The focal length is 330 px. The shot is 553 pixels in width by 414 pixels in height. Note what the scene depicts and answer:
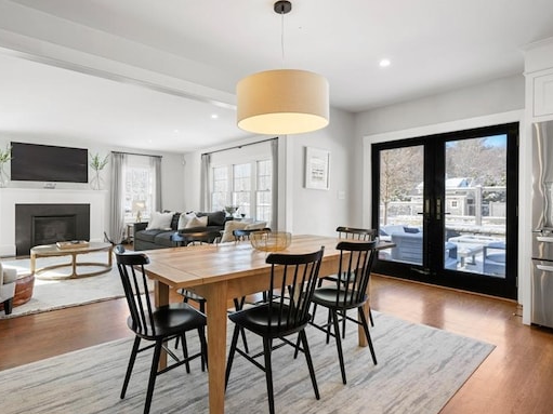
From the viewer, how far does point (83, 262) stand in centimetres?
560

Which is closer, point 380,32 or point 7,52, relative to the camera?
point 7,52

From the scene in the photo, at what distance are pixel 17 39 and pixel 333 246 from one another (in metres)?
2.89

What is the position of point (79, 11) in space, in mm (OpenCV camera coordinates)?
(-1518, -1509, 2453)

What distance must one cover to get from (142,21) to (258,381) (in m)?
2.85

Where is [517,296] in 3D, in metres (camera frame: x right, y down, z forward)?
(2.74, 1.02, 3.84)

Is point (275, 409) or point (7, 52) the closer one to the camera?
point (275, 409)

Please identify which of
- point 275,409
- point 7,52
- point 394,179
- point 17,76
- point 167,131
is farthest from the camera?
point 167,131

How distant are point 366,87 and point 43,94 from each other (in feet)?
14.3

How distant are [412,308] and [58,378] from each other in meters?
3.28

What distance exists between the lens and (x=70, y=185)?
761 centimetres

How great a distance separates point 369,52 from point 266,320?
8.96ft

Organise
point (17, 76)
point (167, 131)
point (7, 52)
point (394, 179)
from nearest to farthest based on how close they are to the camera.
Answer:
point (7, 52) → point (17, 76) → point (394, 179) → point (167, 131)

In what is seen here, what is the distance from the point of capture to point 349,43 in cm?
305

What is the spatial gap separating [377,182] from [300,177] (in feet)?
4.45

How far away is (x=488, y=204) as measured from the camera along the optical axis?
13.6ft

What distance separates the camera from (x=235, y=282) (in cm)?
180

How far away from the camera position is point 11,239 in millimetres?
6633

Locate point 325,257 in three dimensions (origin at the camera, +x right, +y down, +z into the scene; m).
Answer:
(0.34, 0.35, 2.29)

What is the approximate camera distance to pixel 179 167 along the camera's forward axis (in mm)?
9535

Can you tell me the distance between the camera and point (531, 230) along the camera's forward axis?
319 cm

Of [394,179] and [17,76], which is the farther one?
[394,179]

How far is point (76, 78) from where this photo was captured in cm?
387
